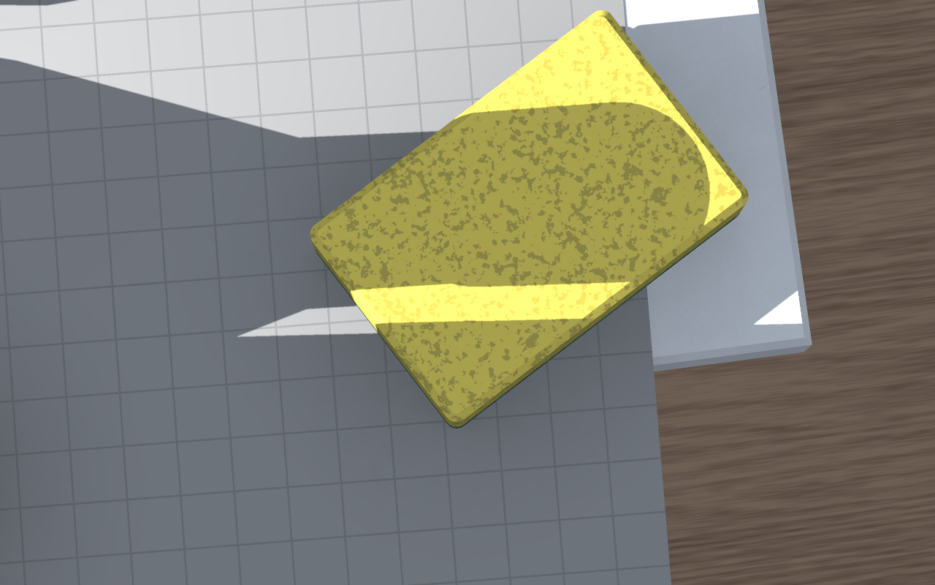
Q: Of the spot at (606, 105) and the spot at (916, 406), which has the smaller depth?
A: The spot at (606, 105) is the nearer one.
Q: Of the spot at (885, 62) and the spot at (530, 90), which has the smaller depth?
A: The spot at (530, 90) is the nearer one.
Q: The sponge located at (529, 219) — depth? [centimeters]
A: About 97.5 cm from the camera.
Q: Find the distance between the spot at (632, 280) and the camera. [centimeters]
A: It's about 97.3 cm away.
Q: What is the distance between the camera and the spot at (494, 322)? [centimeters]
A: Around 97.2 cm.
